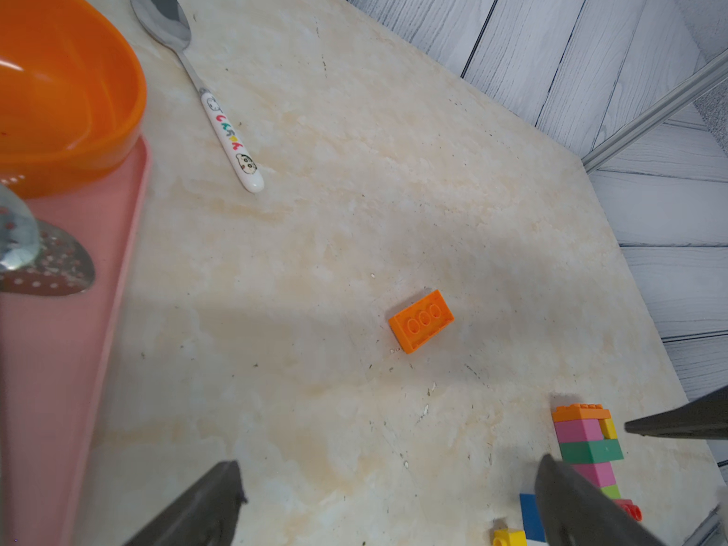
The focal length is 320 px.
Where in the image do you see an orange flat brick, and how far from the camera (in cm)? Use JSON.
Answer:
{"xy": [422, 322], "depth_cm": 26.9}

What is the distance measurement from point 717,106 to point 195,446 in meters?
1.006

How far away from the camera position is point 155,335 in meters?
0.179

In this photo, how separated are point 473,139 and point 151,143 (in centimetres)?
42.4

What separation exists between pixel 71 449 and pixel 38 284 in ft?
0.237

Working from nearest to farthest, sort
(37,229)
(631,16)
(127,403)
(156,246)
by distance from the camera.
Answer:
(37,229) → (127,403) → (156,246) → (631,16)

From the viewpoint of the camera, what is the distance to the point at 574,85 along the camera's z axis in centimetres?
63.2

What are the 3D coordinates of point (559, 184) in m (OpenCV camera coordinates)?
(0.390, -0.163, 0.614)

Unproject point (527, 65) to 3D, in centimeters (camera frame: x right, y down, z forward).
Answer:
(30.4, -35.6, 58.5)

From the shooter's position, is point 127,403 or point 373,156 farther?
point 373,156

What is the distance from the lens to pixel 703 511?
0.405m

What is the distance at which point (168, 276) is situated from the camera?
19.6 cm

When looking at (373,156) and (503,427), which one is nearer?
(503,427)

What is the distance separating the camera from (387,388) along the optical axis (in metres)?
0.237

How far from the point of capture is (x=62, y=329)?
0.524 feet

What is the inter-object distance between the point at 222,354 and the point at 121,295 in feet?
0.190

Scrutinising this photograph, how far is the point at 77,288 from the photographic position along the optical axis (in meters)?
0.165

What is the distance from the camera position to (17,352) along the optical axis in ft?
0.487
